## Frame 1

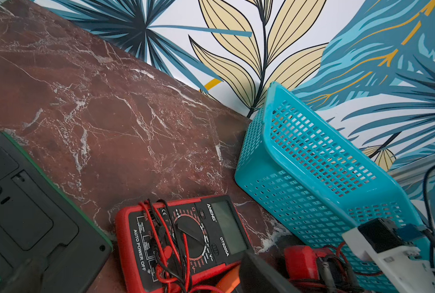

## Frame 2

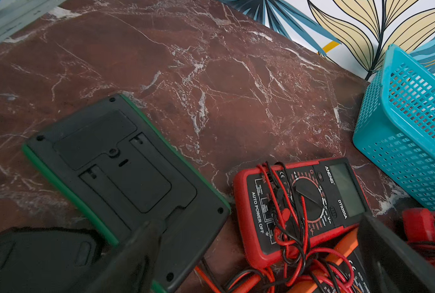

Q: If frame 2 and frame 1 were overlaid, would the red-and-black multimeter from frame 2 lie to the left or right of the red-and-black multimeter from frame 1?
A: right
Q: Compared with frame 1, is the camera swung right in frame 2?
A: no
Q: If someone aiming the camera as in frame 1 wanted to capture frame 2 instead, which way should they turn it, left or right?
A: left
